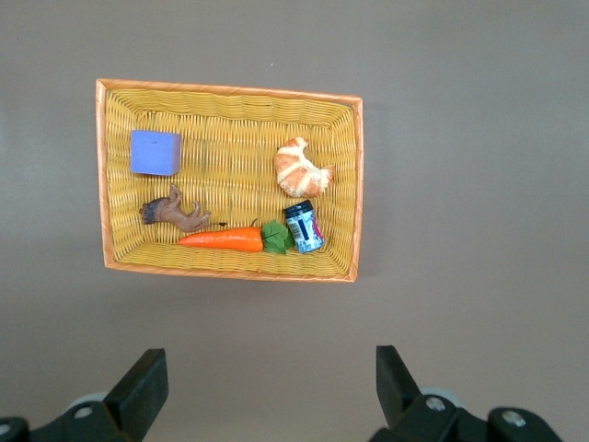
For the smooth purple cube, is its width over 4 centimeters? Reply YES or NO. Answer: YES.
For the small can, is its width over 2 centimeters? Reply YES or NO. Answer: YES.
For the yellow basket, is its width over 83 centimeters? Reply YES or NO. Answer: NO.
How much distance separates the camera from the croissant, in cm? Answer: 55.7 centimeters.
Guess how far the yellow basket is from the lens. In cm, please. Answer: 58.4 centimeters.
length the small can please
In cm, please. Answer: 7.8 centimeters.
